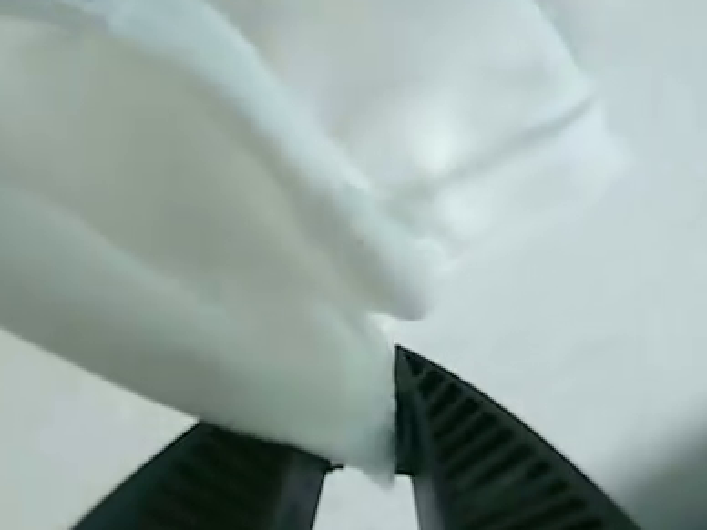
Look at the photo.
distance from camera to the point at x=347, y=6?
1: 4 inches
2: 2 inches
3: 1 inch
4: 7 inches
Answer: 4
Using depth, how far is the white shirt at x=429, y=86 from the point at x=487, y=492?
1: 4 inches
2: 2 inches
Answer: 1
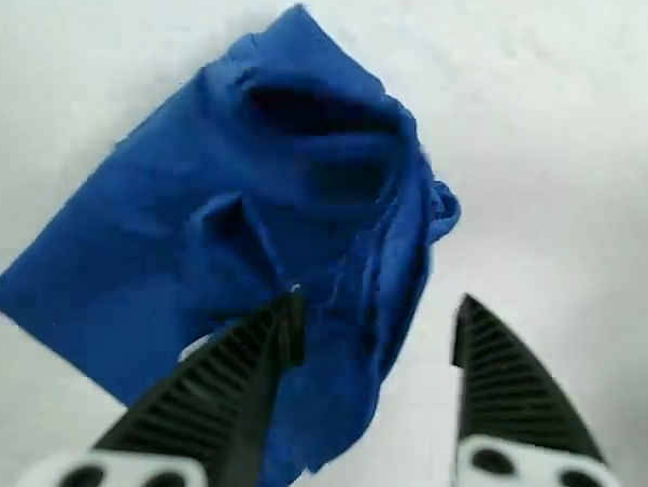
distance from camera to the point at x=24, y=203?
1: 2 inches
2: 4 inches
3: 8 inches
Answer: 3
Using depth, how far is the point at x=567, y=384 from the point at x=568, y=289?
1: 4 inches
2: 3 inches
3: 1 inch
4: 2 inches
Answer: 4
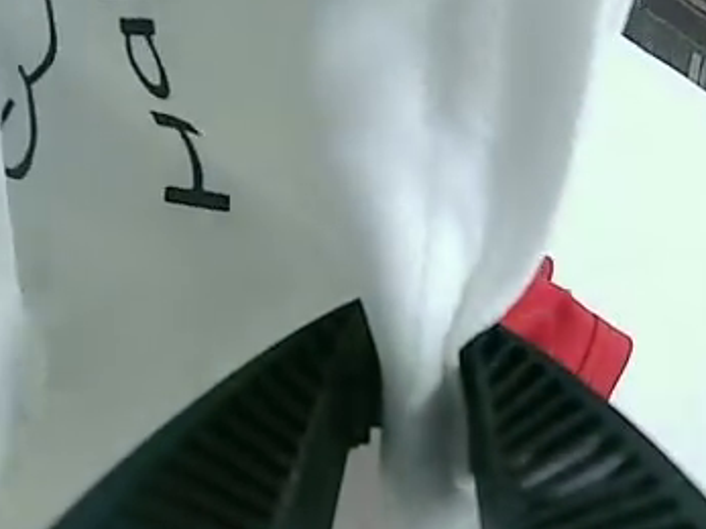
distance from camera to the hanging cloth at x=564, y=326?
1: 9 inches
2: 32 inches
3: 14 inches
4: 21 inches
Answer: 3
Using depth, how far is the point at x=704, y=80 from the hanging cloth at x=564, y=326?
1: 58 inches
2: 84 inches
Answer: 1
